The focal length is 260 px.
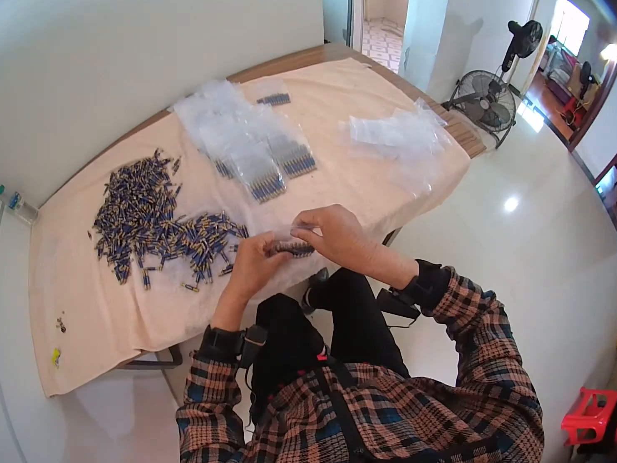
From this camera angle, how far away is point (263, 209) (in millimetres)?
485

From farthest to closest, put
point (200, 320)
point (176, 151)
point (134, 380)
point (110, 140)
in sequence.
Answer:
point (134, 380)
point (110, 140)
point (176, 151)
point (200, 320)

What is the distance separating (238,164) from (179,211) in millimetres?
161

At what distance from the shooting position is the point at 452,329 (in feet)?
1.016

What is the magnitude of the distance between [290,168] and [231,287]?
280 mm

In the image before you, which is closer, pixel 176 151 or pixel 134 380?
pixel 176 151

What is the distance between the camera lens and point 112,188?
1.782ft

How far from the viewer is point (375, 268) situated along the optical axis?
1.054 ft

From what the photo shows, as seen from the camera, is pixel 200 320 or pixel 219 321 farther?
pixel 200 320

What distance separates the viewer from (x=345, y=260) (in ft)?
1.079

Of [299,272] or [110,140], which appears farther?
[110,140]

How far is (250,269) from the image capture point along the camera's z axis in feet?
1.184

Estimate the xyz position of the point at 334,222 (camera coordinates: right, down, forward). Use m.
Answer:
(0.033, -0.011, 0.330)

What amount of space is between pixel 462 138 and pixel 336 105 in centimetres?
35.2

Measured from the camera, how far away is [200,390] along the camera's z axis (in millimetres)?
293

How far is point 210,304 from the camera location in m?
0.411

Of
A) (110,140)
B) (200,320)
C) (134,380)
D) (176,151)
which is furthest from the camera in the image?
(134,380)

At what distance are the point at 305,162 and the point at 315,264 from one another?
0.215m

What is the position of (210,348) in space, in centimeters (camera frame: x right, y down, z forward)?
(-13.9, 16.9, 32.3)

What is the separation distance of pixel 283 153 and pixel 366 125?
20.3 cm

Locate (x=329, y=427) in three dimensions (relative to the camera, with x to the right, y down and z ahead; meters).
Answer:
(0.028, 0.210, 0.216)

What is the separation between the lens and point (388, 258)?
32.9cm

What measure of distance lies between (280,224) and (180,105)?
1.574ft
